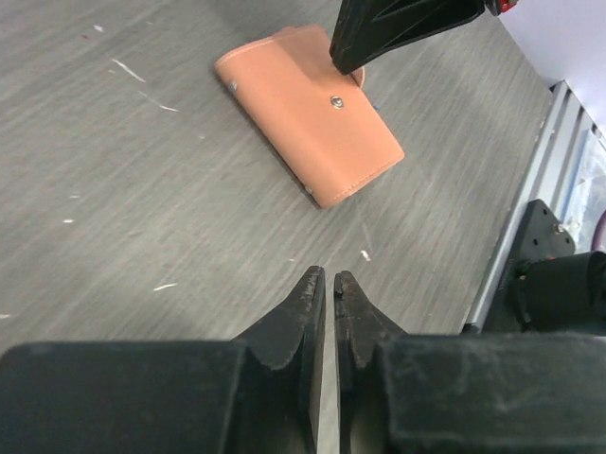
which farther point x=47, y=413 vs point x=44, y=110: Point x=44, y=110
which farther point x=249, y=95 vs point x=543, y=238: Point x=543, y=238
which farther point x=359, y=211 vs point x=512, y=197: Point x=512, y=197
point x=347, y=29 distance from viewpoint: 21.1 centimetres
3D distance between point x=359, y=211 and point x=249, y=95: 10.0 centimetres
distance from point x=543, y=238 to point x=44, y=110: 37.8 centimetres
